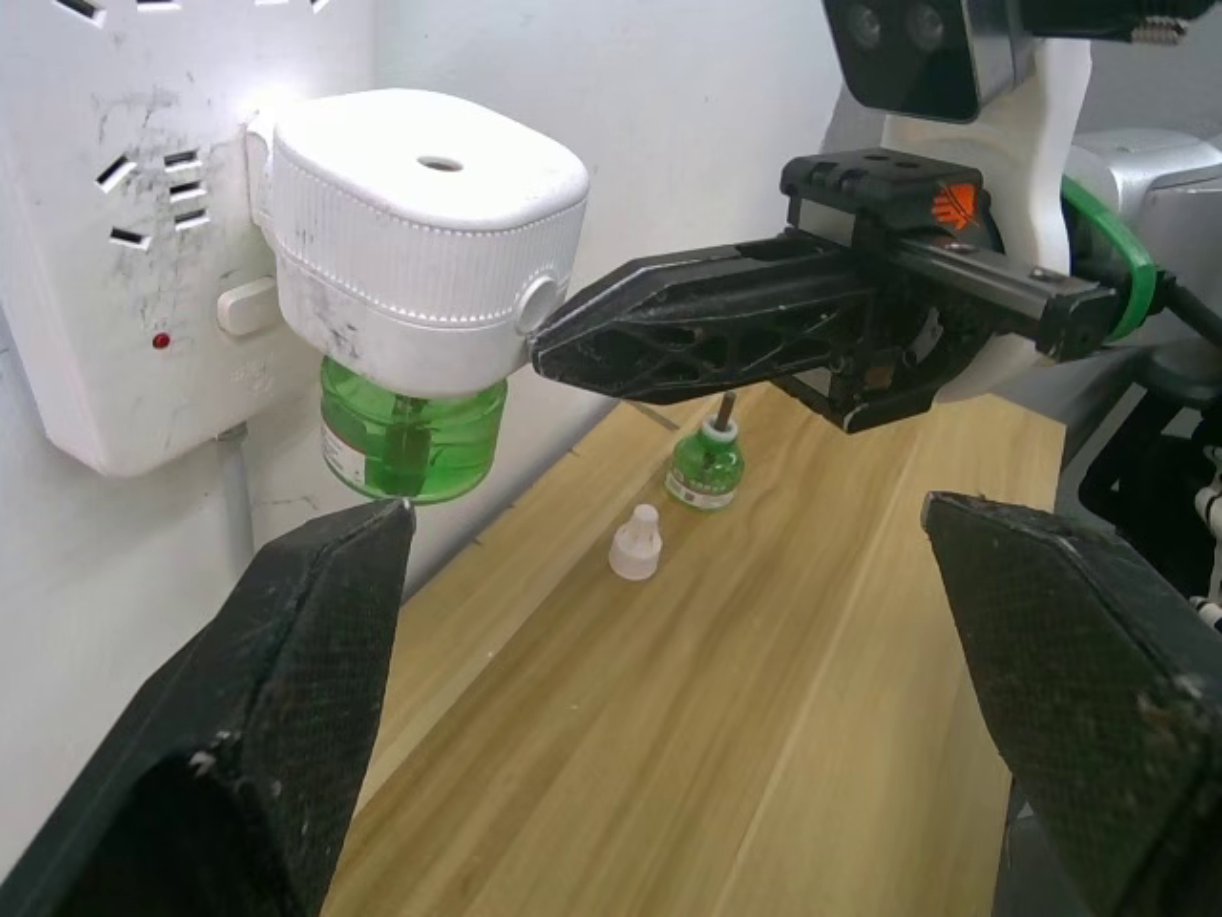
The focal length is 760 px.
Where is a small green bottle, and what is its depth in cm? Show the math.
Location: (707, 467)
Edges: (682, 439), (743, 460)
Size in pixels = sqrt((743 - 682)^2 + (460 - 439)^2) = 65 px
Physical size ≈ 3.9 cm
Distance = focal length * physical size / size in pixels = 760 * 3.9 / 65 = 45.6 cm
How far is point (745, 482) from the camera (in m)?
0.48
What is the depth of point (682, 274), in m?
0.15
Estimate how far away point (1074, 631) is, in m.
0.07
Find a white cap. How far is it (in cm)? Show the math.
Location: (638, 539)
Edges: (628, 580), (647, 506)
Size in pixels = sqrt((647 - 628)^2 + (580 - 506)^2) = 76 px
Physical size ≈ 4.2 cm
Distance = focal length * physical size / size in pixels = 760 * 4.2 / 76 = 42.0 cm
